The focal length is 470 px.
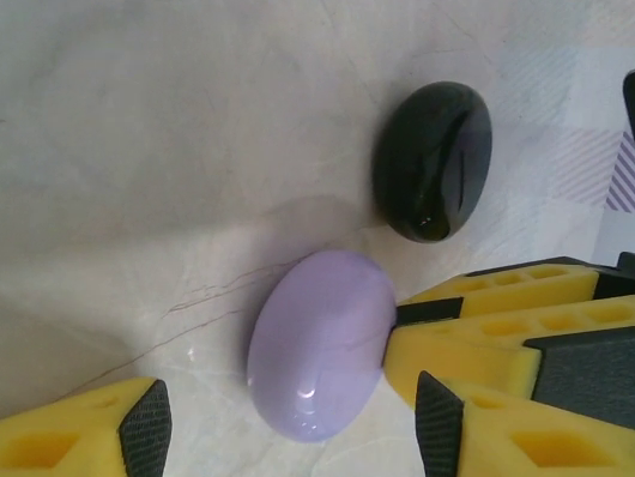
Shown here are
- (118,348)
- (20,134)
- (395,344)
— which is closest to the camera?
(20,134)

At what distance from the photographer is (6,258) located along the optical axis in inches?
2.70

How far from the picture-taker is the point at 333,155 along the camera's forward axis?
0.408 feet

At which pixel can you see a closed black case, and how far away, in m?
[433,161], 0.130 m

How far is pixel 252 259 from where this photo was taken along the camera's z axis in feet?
0.362

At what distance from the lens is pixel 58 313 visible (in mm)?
77

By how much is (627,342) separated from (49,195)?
113 millimetres

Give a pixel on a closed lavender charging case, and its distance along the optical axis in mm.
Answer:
(319,342), 109 mm

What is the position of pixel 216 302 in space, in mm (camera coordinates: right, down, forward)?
(-23, 14, 105)

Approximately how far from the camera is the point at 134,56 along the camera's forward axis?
0.076 m

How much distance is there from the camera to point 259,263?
4.45 inches

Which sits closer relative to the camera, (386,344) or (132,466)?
(132,466)

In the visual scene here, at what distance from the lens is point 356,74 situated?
0.124 m

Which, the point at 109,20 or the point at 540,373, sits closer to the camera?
the point at 109,20

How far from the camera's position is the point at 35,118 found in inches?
2.63

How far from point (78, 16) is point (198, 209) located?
4.0 centimetres

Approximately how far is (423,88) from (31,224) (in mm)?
108

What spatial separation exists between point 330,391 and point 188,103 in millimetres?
73

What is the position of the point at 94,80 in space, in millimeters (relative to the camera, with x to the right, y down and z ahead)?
(-36, -25, 72)
